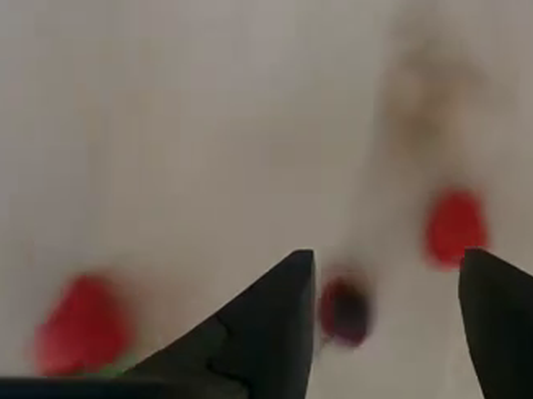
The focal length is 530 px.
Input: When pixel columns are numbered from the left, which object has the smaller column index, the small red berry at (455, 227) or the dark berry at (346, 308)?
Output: the dark berry
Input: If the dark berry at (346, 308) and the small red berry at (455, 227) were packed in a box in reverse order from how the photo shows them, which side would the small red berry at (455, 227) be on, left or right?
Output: left
